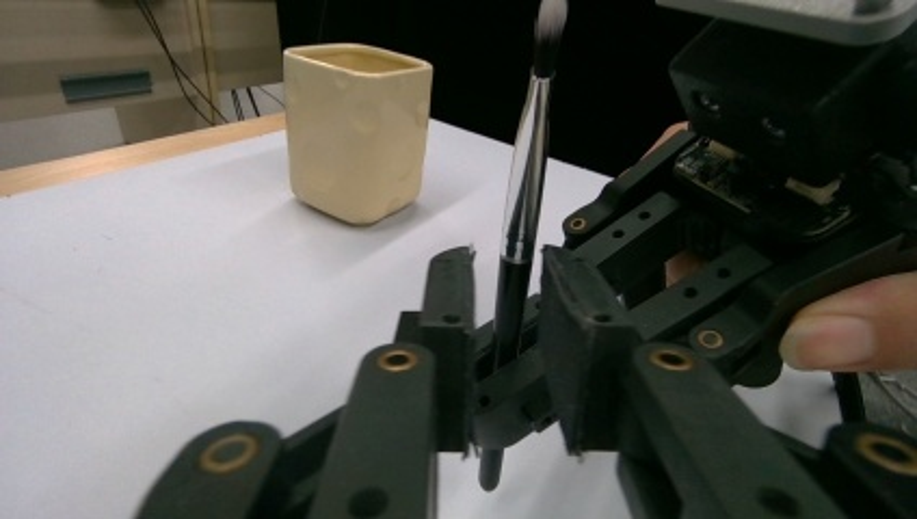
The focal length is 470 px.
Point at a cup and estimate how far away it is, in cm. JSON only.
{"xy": [357, 85], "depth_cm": 28.2}
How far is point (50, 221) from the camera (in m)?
0.299
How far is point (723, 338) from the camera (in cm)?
11.1
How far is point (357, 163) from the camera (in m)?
0.310
